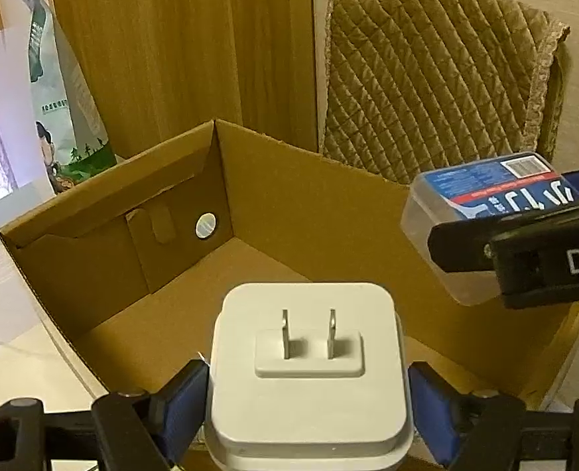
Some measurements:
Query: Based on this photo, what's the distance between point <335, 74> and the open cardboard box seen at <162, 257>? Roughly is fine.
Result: approximately 55 cm
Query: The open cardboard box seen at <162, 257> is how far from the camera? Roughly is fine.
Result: approximately 43 cm
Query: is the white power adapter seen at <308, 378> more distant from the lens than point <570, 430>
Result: yes
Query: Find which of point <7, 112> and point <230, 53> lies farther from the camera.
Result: point <7, 112>
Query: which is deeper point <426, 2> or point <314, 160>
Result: point <426, 2>
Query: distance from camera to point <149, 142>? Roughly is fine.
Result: approximately 77 cm
